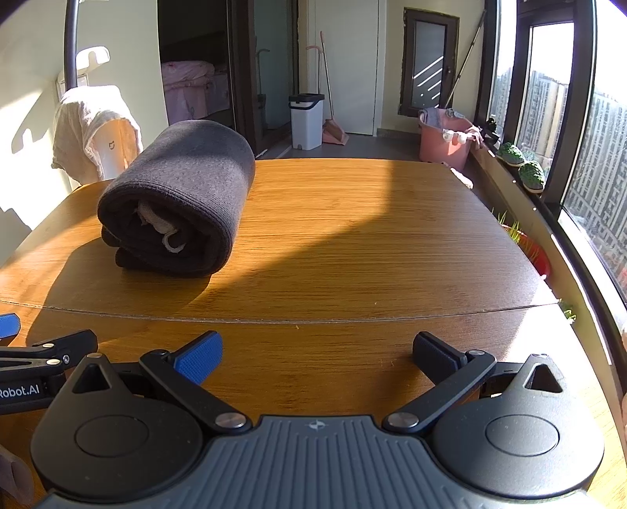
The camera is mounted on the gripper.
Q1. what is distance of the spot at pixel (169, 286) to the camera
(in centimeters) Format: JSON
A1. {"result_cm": 19.0}

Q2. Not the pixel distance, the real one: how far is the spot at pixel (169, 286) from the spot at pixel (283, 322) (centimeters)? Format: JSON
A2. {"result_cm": 9.1}

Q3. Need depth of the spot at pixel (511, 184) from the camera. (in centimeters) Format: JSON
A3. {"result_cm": 119.7}

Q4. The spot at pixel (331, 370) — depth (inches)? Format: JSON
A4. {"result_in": 5.7}

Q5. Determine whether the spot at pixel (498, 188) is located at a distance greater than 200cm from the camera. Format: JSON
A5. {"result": false}

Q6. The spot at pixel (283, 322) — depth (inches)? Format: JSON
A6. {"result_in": 6.6}

